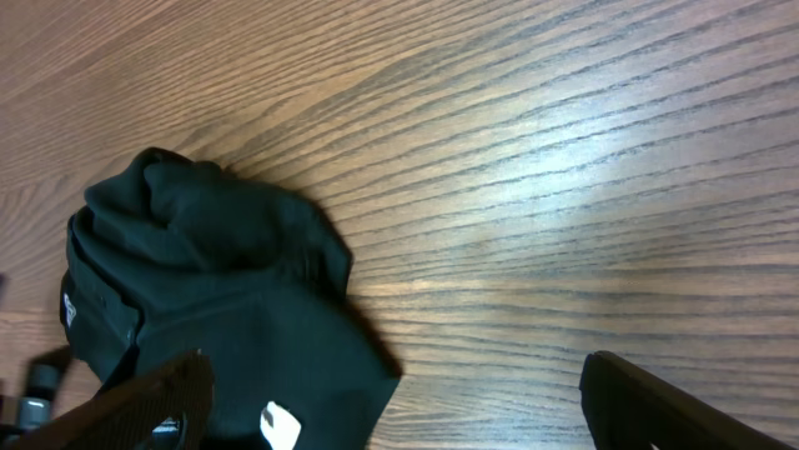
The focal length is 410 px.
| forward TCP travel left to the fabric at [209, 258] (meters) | 0.117 |
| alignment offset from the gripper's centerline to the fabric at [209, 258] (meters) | left 0.101, down 0.036 |
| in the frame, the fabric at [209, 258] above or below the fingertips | above |
